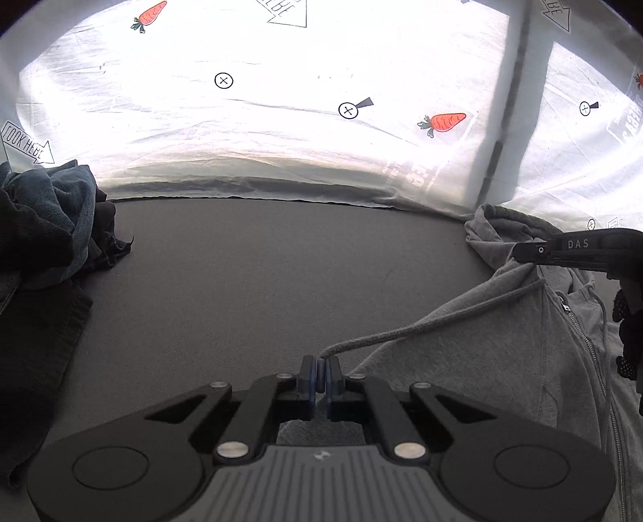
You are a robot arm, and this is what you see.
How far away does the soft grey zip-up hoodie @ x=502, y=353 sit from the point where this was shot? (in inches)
~6.6 in

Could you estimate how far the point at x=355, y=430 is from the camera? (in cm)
~13.6 cm

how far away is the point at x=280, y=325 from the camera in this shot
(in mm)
~202 mm

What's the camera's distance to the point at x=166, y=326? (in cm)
~19.5 cm

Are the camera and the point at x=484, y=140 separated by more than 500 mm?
no

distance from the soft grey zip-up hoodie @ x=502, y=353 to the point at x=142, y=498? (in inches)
~7.9 in

